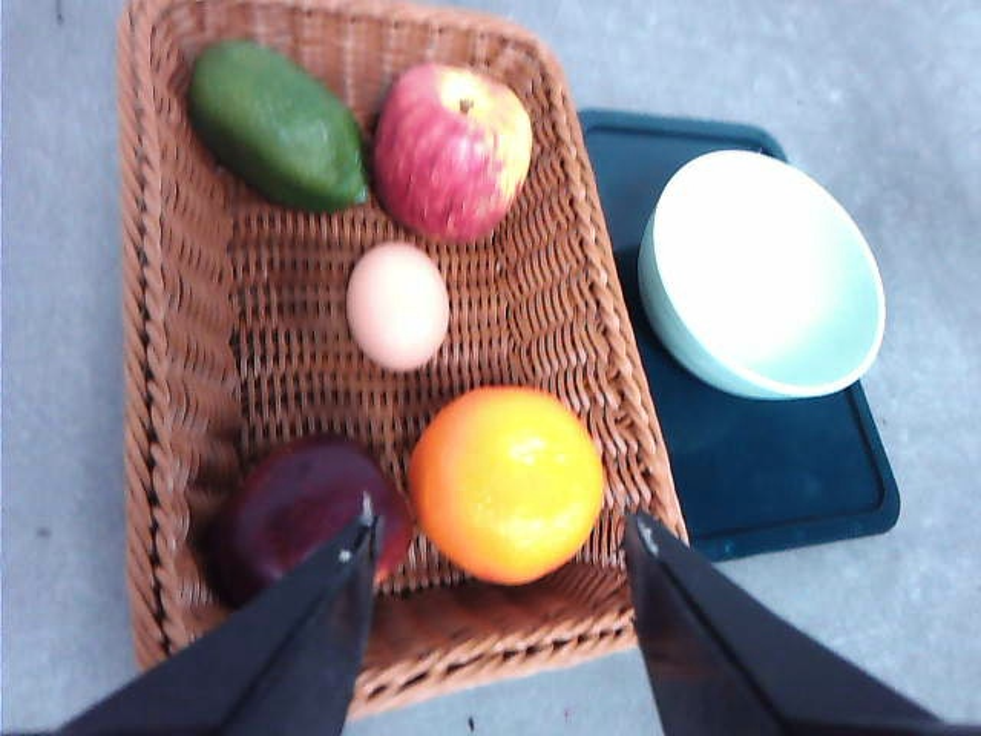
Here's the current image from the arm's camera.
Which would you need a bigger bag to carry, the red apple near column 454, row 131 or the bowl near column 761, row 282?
the bowl
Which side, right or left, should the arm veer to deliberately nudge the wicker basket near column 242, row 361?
left
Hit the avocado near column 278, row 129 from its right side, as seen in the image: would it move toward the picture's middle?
no
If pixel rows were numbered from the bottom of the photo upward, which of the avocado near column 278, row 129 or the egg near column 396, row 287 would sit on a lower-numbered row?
the egg
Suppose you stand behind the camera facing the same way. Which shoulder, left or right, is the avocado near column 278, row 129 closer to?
left
